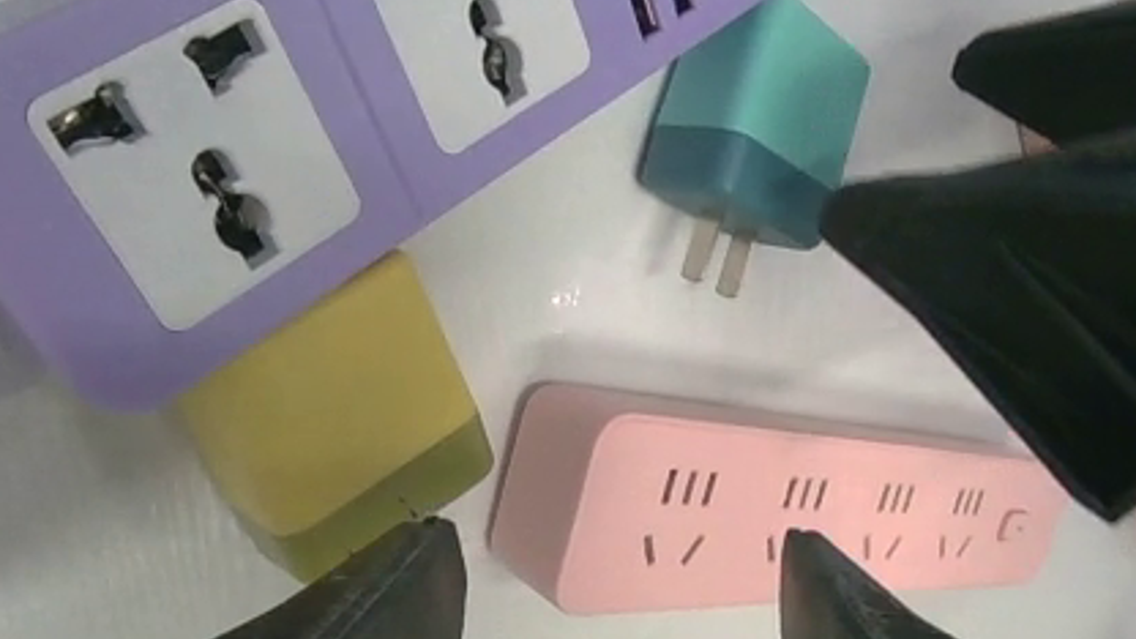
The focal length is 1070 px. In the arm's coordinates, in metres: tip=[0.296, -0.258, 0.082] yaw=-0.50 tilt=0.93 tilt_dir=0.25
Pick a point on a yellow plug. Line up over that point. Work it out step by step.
Yellow plug: pixel (323, 430)
Going straight down, the gripper lands at: (429, 457)
Gap right in the image: about -0.019 m
Gap up in the image: about 0.009 m
Image right, in the arm's axes = (cos(yaw), sin(yaw)) = (cos(-0.50), sin(-0.50)) = (0.878, -0.479)
Image up, in the arm's axes = (-sin(yaw), cos(yaw)) = (0.479, 0.878)
Move = gap right * image right + gap up * image up = -0.019 * (0.878, -0.479) + 0.009 * (0.479, 0.878) = (-0.012, 0.017) m
New position = tip + move = (0.296, -0.258) + (-0.012, 0.017) = (0.284, -0.241) m
Distance to move = sqrt((-0.012)^2 + 0.017^2) = 0.021 m
Lined up before the move (within 0.02 m)? 0.021 >= 0.02, so no
